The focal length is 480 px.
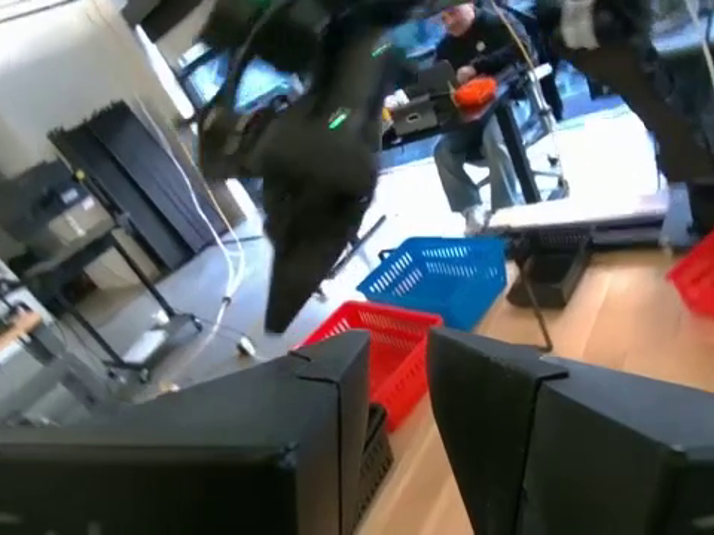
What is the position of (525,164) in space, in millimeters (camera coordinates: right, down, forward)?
(714, -438, 2048)

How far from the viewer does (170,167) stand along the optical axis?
3.65m

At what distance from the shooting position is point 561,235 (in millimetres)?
761

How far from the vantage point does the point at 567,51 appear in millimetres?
459

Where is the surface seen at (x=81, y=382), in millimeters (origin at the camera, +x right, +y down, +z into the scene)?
(-1342, 560, 2297)

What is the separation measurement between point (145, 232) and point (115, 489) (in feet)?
12.53

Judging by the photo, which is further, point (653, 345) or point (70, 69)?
point (70, 69)

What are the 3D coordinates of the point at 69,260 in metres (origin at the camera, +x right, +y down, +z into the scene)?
(-1.469, -0.034, 2.420)

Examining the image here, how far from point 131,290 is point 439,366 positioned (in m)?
3.51

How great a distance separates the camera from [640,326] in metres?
0.56

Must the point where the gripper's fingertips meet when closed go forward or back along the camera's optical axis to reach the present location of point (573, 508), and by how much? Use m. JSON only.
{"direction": "back", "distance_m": 0.060}

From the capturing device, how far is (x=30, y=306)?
2.21m

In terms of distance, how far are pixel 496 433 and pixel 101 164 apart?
3.89 m

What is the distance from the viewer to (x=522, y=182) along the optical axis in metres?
2.09

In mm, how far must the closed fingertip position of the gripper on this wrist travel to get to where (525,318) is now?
597

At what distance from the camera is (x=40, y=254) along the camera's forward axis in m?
2.62

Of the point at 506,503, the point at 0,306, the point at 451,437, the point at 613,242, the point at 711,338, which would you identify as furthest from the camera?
the point at 0,306

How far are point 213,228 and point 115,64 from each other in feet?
5.02

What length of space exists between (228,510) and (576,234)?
79.6 centimetres

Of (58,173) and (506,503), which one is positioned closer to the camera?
(506,503)

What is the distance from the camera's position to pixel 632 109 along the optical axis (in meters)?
0.51

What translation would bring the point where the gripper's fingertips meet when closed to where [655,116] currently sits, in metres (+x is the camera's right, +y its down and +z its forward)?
(0.303, -0.178, 0.396)

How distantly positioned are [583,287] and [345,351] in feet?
2.19

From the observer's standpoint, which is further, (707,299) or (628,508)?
(707,299)

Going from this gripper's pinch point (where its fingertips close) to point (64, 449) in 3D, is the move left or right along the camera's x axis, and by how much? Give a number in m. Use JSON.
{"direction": "left", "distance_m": 0.031}

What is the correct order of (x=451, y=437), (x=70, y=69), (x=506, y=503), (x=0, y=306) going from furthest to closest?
(x=70, y=69) > (x=0, y=306) > (x=451, y=437) > (x=506, y=503)

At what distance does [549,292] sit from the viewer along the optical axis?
651 mm
